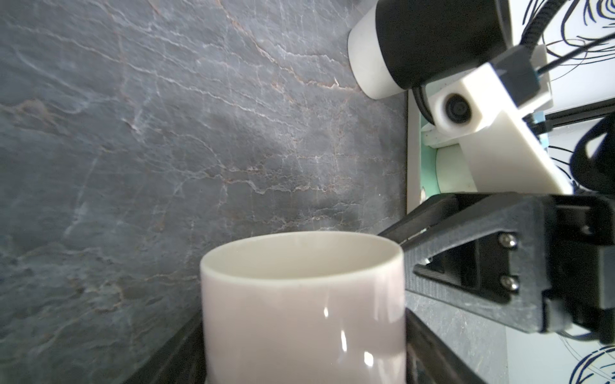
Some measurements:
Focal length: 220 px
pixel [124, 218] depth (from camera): 0.089 metres
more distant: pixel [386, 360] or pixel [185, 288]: Pixel [185, 288]
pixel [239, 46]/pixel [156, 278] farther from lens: Pixel [239, 46]
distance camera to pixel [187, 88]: 0.108 metres
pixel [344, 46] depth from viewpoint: 0.196 metres
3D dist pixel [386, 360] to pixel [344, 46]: 0.218 metres
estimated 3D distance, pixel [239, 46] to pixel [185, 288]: 0.128 metres
